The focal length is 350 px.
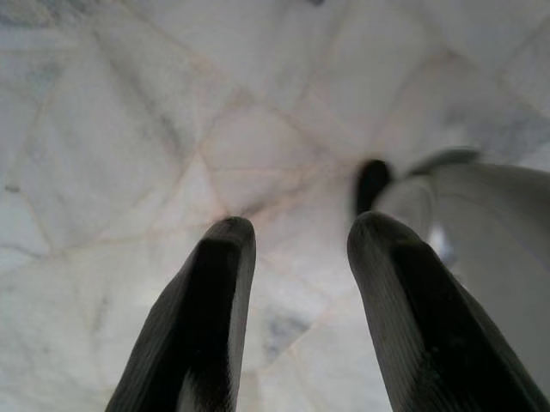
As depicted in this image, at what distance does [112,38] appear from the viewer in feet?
2.19

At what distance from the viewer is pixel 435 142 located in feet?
2.01

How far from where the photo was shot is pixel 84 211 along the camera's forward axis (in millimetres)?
703

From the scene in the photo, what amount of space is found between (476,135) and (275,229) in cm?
39.2

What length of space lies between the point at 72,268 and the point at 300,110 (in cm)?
56.8

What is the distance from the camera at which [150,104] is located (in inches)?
25.89

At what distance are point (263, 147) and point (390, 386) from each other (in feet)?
1.93

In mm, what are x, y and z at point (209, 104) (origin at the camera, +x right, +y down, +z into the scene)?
(-126, -186, 645)

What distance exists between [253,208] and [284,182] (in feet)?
0.25

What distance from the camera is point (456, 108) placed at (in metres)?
0.60

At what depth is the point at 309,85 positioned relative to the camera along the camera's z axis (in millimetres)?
626

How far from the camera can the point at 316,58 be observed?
2.049 ft

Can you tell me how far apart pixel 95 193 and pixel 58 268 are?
0.620 ft

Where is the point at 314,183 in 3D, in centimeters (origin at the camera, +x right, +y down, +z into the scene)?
(6.8, -4.0, 64.2)

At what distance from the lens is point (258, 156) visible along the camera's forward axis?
0.65 m

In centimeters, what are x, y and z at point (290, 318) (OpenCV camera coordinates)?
(2.6, 22.3, 68.8)

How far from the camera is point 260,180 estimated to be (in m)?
0.65

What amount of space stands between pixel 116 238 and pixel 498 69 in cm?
77.3

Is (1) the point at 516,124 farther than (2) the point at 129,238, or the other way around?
(2) the point at 129,238

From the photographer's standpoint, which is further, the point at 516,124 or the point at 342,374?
the point at 342,374

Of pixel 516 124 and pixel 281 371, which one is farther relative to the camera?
pixel 281 371
